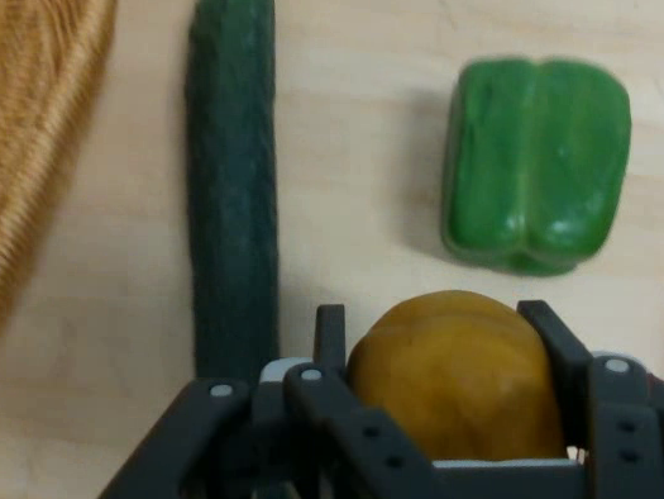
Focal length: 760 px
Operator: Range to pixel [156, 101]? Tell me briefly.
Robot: 32.9 centimeters.
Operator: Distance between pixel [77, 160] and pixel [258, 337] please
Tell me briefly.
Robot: The distance is about 11.6 centimeters.
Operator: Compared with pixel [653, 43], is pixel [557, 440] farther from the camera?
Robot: no
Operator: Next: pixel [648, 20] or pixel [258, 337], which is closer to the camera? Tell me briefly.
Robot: That's pixel [258, 337].
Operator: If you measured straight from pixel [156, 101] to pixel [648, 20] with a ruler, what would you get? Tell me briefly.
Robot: Close to 21.8 centimeters.
